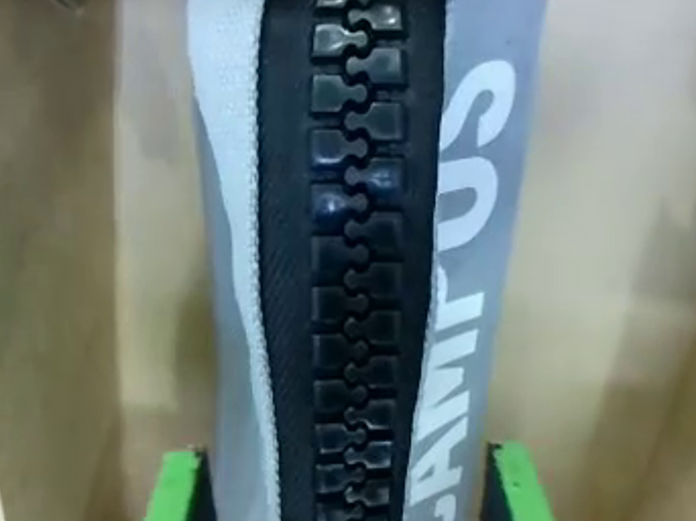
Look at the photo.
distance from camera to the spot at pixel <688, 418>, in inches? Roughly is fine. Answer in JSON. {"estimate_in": 9}
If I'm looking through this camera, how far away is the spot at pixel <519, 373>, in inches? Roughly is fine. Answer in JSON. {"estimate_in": 9}
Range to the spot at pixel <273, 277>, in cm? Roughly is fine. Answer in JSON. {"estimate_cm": 12}
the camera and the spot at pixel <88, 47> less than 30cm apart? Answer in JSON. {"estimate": true}
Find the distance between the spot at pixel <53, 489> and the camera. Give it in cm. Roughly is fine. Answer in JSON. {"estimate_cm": 18}
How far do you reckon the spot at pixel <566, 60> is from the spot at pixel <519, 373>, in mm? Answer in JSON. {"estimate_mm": 98}
